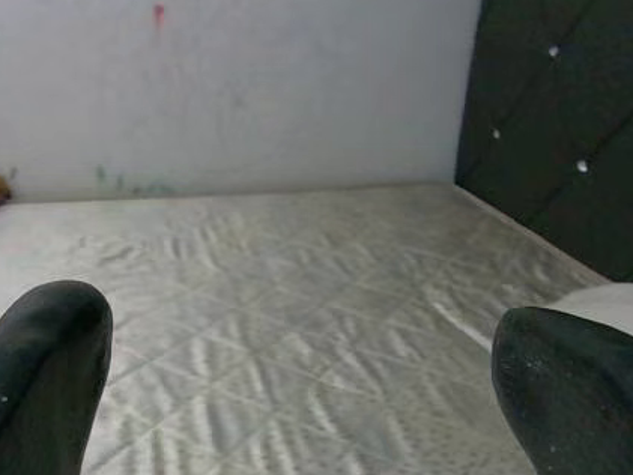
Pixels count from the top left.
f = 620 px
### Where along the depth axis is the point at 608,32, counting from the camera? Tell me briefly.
The point at 608,32 sits 107.2 centimeters from the camera.

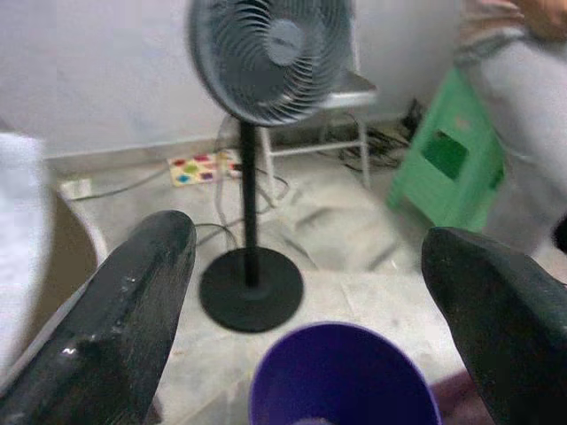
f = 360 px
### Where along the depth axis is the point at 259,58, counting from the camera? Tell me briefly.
The point at 259,58 sits 53.6 centimeters from the camera.

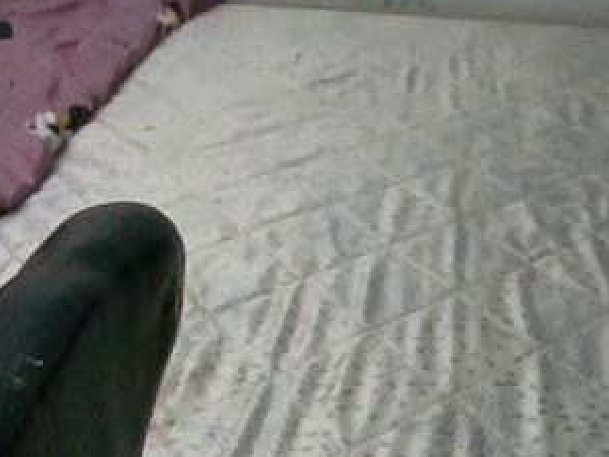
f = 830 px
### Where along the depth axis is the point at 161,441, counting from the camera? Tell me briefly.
The point at 161,441 sits 60.0 centimeters from the camera.

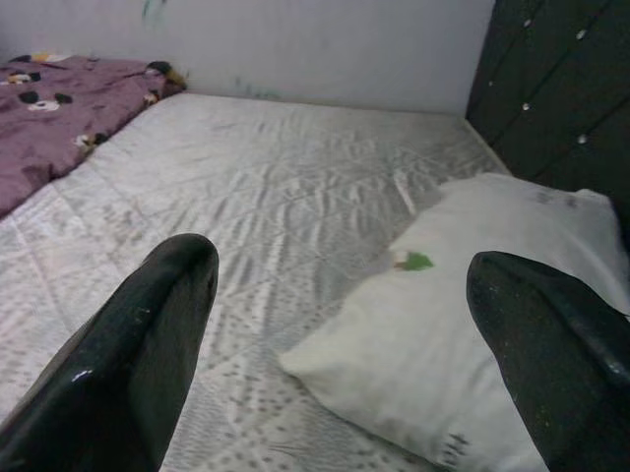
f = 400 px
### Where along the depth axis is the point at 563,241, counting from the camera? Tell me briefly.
The point at 563,241 sits 51.6 centimeters from the camera.

